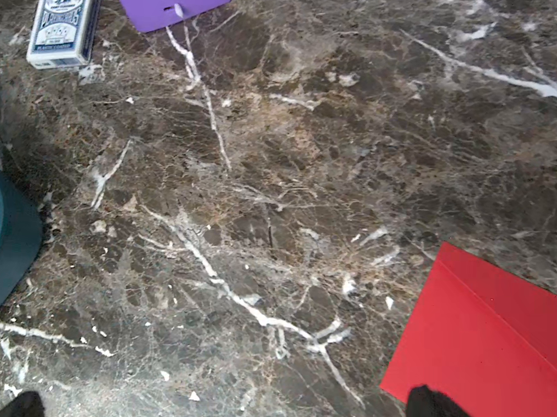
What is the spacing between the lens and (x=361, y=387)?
0.922 ft

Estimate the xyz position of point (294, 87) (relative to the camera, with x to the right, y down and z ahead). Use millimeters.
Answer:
(12, -102, 338)

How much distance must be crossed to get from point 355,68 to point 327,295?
7.28 inches

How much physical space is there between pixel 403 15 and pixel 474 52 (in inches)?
2.60

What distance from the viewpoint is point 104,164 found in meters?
0.339

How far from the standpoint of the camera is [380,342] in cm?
28.7

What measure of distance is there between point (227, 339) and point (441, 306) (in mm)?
160

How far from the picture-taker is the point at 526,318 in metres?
0.283

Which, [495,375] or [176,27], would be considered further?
[176,27]

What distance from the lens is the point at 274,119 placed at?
0.333 m

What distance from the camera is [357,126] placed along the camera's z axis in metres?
0.324

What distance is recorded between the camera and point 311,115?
33.0 cm

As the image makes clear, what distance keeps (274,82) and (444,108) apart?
0.142 metres

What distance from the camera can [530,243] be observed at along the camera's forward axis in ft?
0.963

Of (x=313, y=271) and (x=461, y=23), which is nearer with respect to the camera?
(x=313, y=271)

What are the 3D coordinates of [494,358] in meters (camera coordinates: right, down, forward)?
(0.144, 0.095, 0.279)

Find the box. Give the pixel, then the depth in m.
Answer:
(11, 228), 0.279 m

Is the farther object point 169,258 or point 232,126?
point 232,126
